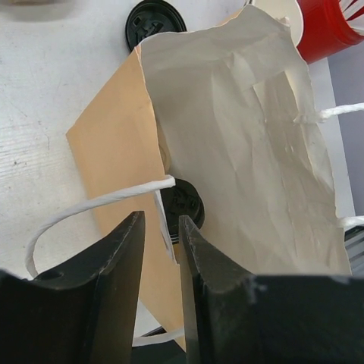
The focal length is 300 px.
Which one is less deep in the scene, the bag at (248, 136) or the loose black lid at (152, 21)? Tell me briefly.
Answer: The bag is nearer the lens.
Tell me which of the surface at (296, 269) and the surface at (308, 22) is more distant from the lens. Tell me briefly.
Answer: The surface at (308, 22) lies farther out.
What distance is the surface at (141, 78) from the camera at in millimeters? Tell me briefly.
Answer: Looks like 139 mm.
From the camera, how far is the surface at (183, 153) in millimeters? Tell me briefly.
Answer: The surface at (183, 153) sits about 361 mm away.
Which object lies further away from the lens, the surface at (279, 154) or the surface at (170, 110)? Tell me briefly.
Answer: The surface at (170, 110), it's more distant.
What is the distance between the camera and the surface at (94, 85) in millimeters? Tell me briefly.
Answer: Around 390 mm.
